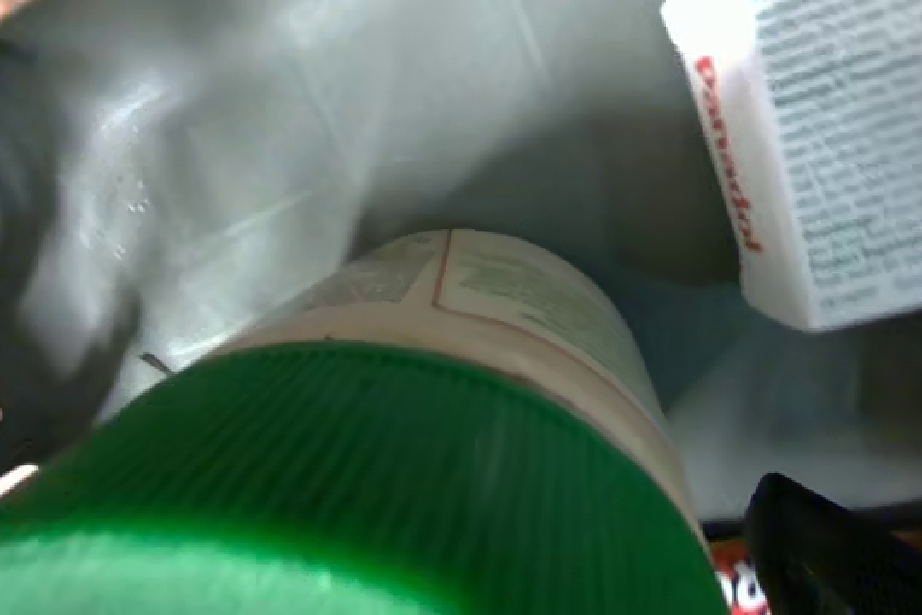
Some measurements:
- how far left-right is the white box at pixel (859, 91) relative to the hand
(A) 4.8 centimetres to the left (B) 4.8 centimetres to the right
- B
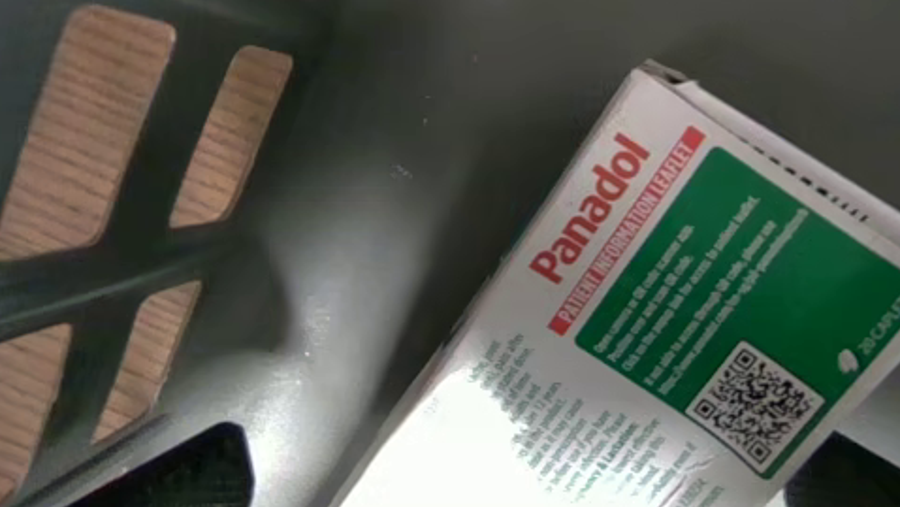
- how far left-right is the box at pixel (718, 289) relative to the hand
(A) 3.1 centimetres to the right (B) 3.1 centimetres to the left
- A
